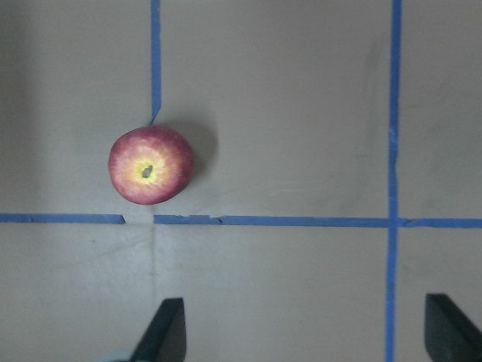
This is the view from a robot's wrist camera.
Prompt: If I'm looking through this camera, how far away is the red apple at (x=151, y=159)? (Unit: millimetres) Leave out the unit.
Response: 357

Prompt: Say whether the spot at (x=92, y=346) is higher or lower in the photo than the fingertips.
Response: lower

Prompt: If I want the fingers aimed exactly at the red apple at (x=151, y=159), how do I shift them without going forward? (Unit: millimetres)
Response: left: 124 and up: 42

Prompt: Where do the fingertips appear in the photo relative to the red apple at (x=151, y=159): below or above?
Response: below

